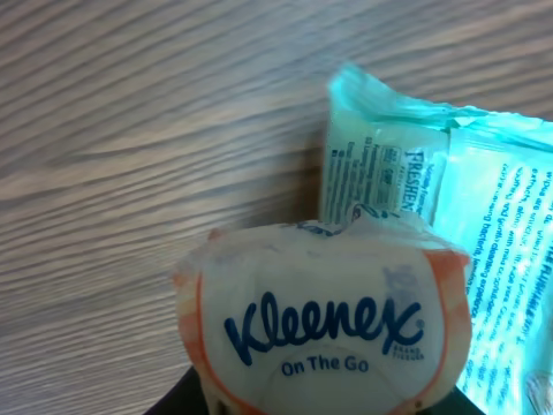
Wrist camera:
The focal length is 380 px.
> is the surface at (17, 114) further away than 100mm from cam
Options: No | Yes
Yes
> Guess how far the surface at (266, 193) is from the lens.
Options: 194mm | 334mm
194mm
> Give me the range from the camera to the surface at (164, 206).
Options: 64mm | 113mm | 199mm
199mm
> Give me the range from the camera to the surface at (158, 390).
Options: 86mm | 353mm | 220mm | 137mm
220mm
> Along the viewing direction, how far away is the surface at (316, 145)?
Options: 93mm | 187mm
187mm
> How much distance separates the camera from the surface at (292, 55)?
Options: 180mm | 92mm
180mm
